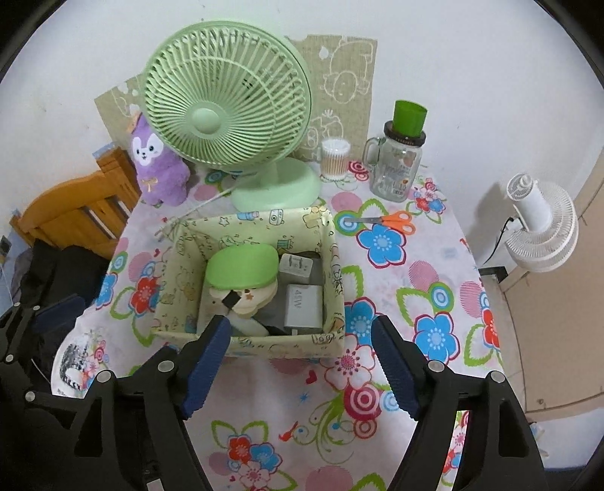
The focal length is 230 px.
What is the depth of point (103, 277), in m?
0.647
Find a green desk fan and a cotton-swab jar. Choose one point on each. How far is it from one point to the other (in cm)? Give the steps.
Green desk fan: at (230, 117), depth ≈ 19.9 cm
Cotton-swab jar: at (334, 158), depth ≈ 40.2 cm
Difference across the image ≈ 14.1 cm
Depth difference = 40.2 - 19.9 = 20.3 cm
Distance = √(difference across the image² + depth difference²) = √(14.1² + 20.3²) = 24.7 cm
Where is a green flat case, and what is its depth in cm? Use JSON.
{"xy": [244, 265], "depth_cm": 27.3}
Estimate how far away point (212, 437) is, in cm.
21.4
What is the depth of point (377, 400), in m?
0.234
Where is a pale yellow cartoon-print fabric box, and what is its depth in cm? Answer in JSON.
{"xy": [287, 346], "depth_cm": 19.1}
